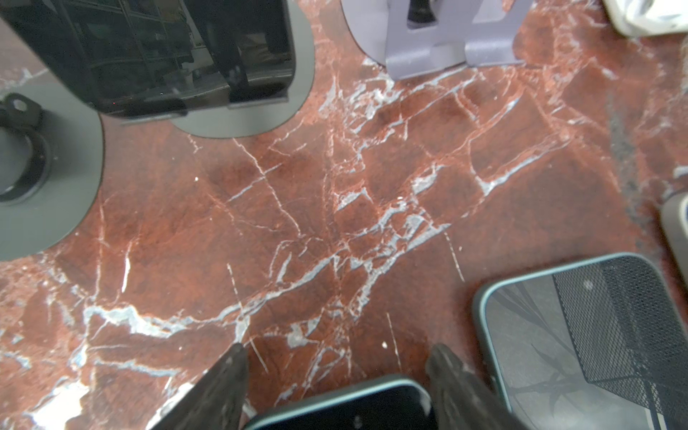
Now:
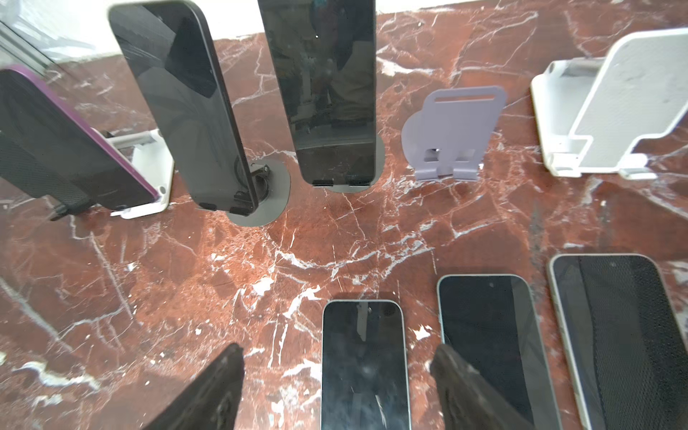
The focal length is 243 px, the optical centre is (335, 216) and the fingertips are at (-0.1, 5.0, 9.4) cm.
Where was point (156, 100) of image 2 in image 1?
out of view
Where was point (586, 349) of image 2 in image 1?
out of view
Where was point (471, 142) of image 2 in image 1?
out of view
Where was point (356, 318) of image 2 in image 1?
out of view
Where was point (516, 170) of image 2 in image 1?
[566, 43]
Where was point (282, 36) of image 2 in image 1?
out of view
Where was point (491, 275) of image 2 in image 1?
[580, 265]
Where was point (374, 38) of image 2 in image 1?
out of view
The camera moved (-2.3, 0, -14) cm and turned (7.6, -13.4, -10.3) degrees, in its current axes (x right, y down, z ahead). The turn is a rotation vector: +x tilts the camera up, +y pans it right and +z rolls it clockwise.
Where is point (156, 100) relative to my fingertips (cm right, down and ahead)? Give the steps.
Same point in image 1: out of view, so can't triangulate
Depth by eye ≈ 18.1 cm
Right of the camera ≈ -13.3 cm
Down from the camera ≈ -8.2 cm
From the fingertips = (right, down, depth) - fingertips = (-13.3, -8.2, 18.1) - (-0.1, 5.0, 9.4) = (-13.2, -13.2, 8.7) cm
Between the fingers? no
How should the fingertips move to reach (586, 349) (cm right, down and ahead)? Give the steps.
Same point in image 1: out of view, so can't triangulate
Depth by eye ≈ 18.1 cm
Right of the camera ≈ 18.8 cm
Down from the camera ≈ 9.3 cm
From the fingertips = (right, down, depth) - fingertips = (18.8, 9.3, 18.1) - (-0.1, 5.0, 9.4) = (18.9, 4.3, 8.7) cm
Between the fingers? no
